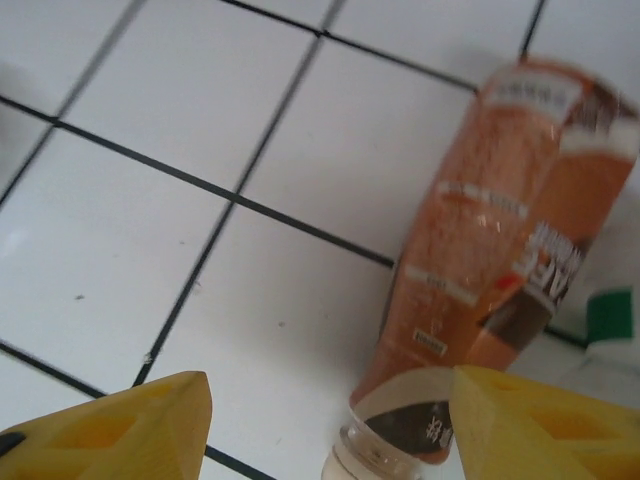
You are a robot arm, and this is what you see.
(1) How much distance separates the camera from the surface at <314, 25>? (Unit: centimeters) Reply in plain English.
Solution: The surface at <314, 25> sits about 20.7 centimeters away.
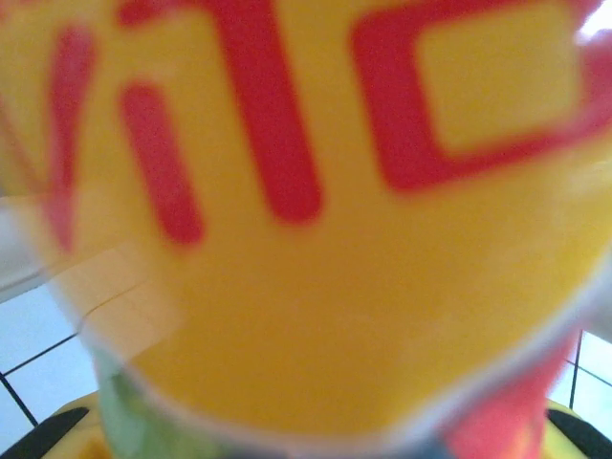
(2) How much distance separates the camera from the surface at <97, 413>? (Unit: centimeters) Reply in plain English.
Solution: The surface at <97, 413> sits about 6.3 centimeters away.
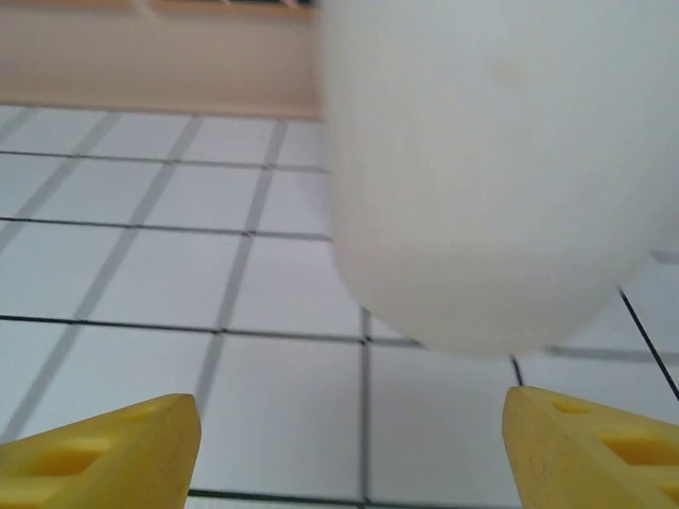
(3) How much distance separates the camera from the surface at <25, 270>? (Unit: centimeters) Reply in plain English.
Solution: The surface at <25, 270> sits about 31.9 centimeters away.
